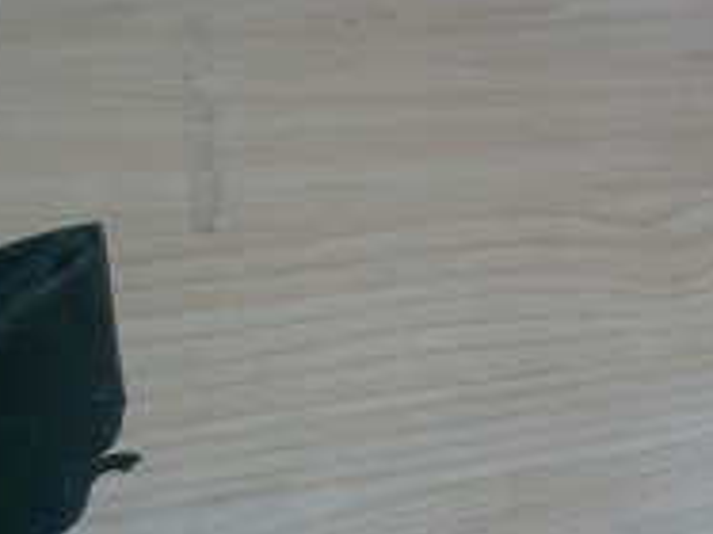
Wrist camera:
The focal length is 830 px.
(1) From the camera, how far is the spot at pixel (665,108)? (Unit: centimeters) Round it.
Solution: Approximately 29 cm.
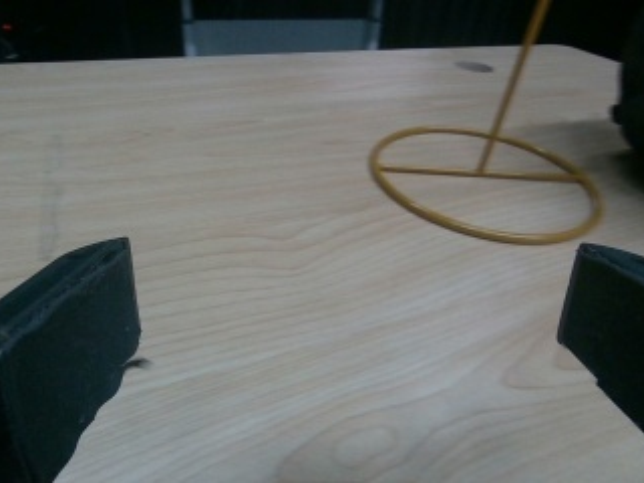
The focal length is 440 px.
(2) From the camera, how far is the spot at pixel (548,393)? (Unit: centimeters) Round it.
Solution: Approximately 18 cm.
